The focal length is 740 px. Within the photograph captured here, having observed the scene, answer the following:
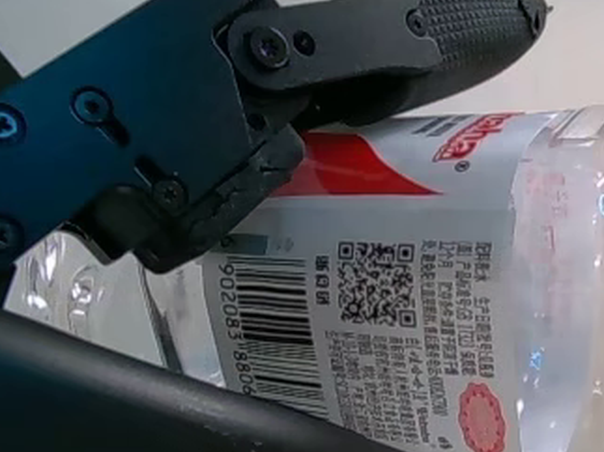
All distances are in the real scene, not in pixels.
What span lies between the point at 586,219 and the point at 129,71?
0.053 meters

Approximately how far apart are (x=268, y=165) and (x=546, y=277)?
0.036m

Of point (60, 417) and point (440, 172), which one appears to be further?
point (440, 172)

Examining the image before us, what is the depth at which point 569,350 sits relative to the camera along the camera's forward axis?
0.271ft

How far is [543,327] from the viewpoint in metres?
0.083

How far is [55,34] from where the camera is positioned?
9.03 inches

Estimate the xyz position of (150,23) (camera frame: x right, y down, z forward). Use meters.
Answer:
(-0.016, -0.022, 0.085)

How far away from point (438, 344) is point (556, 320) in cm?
1.5

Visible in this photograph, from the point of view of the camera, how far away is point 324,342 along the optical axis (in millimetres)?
97

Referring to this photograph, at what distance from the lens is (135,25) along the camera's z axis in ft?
0.275

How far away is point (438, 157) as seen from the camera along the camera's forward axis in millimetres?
93

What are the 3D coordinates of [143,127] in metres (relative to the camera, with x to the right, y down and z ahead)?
(-0.017, -0.010, 0.083)

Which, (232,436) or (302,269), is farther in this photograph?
(302,269)

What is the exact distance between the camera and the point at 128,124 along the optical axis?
3.24 inches

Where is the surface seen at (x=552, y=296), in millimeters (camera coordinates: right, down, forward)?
(29, 8, 82)

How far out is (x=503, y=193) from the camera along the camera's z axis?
0.085 metres

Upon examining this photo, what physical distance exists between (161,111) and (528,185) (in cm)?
4.2

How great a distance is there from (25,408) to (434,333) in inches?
1.87

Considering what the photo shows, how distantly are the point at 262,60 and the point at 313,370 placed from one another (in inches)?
1.60

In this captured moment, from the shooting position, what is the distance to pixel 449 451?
92 mm

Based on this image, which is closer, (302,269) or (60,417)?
(60,417)
